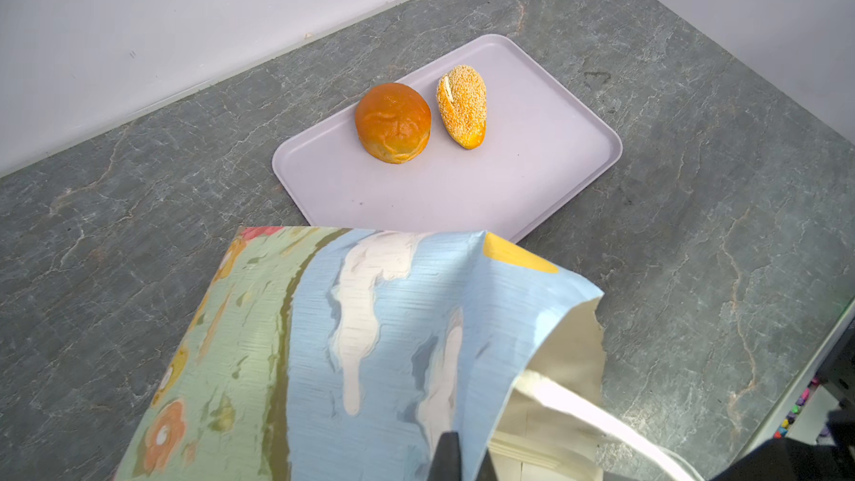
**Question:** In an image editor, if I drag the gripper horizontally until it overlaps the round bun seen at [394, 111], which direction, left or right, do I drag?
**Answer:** left

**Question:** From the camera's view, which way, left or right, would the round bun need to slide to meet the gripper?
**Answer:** right

